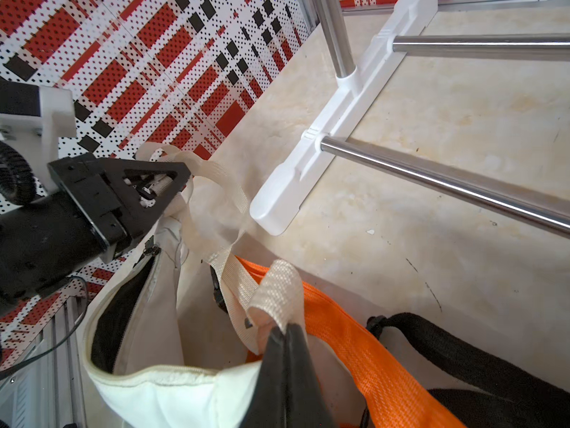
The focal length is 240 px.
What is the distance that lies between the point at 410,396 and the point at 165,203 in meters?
0.230

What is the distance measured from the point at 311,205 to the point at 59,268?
23.7 cm

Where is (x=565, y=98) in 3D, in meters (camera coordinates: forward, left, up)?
(0.222, -0.262, 0.100)

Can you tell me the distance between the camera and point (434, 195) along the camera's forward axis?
0.781 ft

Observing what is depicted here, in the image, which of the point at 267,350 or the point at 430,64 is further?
the point at 430,64

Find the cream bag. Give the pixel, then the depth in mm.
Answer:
[168,393], 114 mm

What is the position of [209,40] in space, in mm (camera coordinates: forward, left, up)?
(432, 138, 296)

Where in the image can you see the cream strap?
[274, 289]

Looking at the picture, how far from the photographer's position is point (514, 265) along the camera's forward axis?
0.619ft

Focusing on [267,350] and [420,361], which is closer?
[267,350]

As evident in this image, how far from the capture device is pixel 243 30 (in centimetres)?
46.3

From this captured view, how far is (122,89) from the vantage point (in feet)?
1.243

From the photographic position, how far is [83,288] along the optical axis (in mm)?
460

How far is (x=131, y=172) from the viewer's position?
0.689 ft

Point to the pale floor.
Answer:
(458,111)

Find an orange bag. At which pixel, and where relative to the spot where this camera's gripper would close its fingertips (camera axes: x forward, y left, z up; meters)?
(350,333), offset (0.094, -0.051, -0.038)

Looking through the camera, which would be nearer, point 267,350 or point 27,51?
point 267,350

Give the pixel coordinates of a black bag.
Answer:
(475, 355)

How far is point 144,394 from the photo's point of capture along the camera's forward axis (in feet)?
0.389

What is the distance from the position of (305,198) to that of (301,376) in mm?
245

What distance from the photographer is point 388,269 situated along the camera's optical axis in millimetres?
228

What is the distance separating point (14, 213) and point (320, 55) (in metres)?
0.454
